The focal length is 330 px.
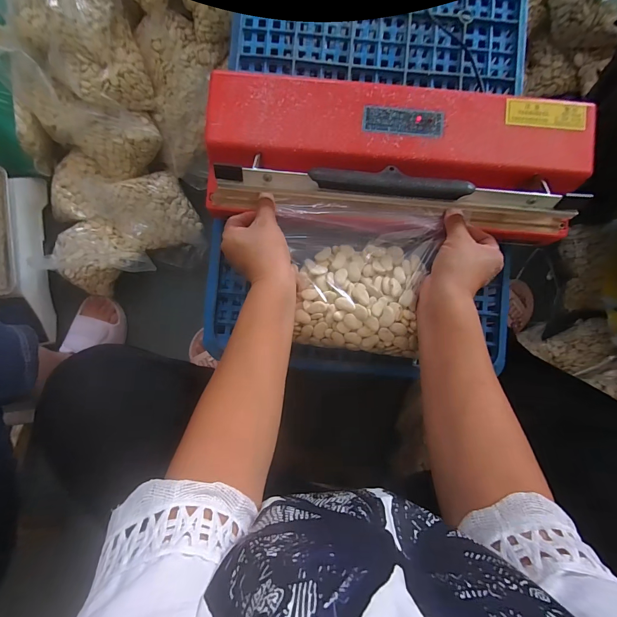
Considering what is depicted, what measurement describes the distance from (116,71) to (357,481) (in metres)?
0.850

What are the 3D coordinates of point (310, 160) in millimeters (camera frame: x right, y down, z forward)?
(2, -161, 367)

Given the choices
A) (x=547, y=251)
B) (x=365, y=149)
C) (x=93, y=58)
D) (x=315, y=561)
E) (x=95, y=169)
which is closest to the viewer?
(x=315, y=561)

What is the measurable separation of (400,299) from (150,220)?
560 mm

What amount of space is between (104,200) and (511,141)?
2.261 ft

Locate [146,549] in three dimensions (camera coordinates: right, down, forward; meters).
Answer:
(-0.110, 0.163, 0.218)

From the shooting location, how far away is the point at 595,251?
70.2 cm

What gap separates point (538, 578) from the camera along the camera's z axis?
226 mm

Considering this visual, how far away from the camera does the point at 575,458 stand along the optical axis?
0.359 meters

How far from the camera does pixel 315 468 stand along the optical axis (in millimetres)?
588

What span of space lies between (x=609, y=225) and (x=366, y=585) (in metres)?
0.901

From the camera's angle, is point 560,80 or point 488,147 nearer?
point 488,147

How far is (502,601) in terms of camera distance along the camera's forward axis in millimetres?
194

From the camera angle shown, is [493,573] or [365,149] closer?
[493,573]

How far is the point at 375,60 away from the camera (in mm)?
460

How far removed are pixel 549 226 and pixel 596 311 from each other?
0.463 meters

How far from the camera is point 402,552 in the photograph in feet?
0.737

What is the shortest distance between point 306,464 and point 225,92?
1.867 ft

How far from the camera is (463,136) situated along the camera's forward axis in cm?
36.9

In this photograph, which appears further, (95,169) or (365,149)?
(95,169)

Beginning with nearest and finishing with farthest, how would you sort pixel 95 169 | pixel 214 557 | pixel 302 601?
pixel 302 601, pixel 214 557, pixel 95 169

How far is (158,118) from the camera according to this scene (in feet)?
2.207

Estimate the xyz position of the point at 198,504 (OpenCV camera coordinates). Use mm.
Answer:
(-85, 152, 250)
